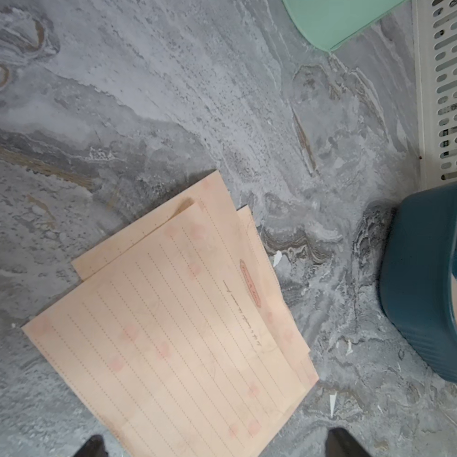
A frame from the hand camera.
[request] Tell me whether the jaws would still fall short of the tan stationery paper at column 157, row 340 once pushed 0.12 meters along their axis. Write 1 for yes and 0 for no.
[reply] 0
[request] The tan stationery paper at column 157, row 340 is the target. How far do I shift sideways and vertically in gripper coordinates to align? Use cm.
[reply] Move the gripper 3 centimeters to the left and 2 centimeters down.
